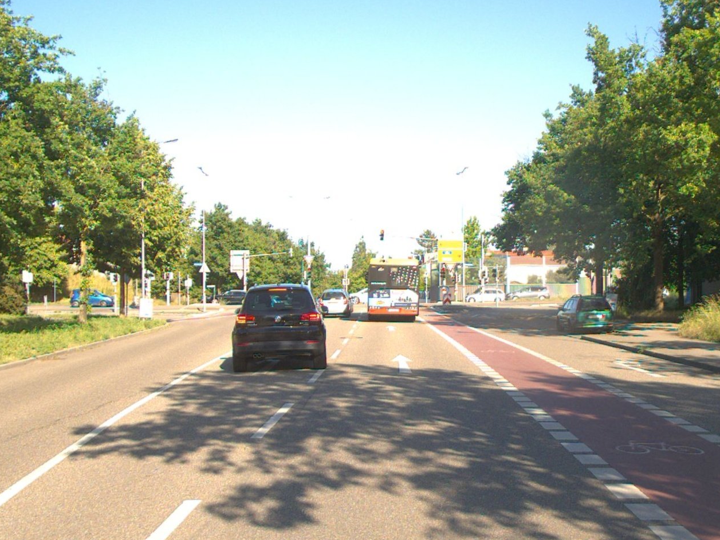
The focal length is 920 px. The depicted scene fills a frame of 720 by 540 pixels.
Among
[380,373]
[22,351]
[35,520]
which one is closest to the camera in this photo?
[35,520]

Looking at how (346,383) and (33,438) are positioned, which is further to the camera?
(346,383)

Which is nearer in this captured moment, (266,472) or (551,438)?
(266,472)

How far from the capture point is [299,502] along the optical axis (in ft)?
22.8

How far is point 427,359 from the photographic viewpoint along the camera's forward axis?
69.4 ft

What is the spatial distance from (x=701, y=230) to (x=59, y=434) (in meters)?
40.4

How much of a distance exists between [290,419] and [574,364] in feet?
33.7

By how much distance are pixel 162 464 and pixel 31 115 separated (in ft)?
66.4

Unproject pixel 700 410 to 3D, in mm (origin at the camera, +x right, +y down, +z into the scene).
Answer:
(4631, 1828, 12268)

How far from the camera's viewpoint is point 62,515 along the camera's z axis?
678 cm

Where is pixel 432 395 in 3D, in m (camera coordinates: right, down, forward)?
(1.09, 1.81, 13.92)

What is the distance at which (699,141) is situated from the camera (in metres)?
25.6

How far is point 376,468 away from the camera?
8.21m

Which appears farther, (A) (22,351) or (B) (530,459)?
(A) (22,351)

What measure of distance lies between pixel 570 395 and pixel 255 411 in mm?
4888

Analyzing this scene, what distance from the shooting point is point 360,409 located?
12.3m

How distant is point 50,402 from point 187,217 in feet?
116

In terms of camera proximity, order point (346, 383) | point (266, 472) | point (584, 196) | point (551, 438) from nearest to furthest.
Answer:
1. point (266, 472)
2. point (551, 438)
3. point (346, 383)
4. point (584, 196)

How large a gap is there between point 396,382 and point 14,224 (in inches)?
516

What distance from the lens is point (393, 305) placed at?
4525cm

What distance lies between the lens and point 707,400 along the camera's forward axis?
1339cm

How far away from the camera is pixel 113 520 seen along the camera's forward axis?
6.44 m

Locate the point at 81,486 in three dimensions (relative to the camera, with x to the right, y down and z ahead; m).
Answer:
(-2.26, 1.68, 7.69)
